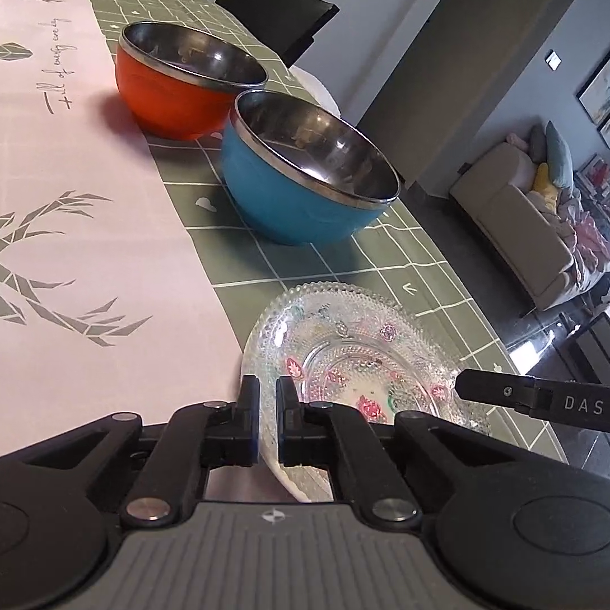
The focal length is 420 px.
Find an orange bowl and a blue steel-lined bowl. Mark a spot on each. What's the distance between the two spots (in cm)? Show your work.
Orange bowl: pixel (178, 79), depth ≈ 25.8 cm
Blue steel-lined bowl: pixel (303, 175), depth ≈ 22.5 cm
Gap across the image ≈ 11.5 cm
Depth gap = 25.8 − 22.5 = 3.3 cm
Total distance = √(gap across the image² + depth gap²) = √(11.5² + 3.3²) = 12.0 cm
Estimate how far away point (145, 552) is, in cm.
4.9
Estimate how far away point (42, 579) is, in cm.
3.9
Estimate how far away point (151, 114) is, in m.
0.29
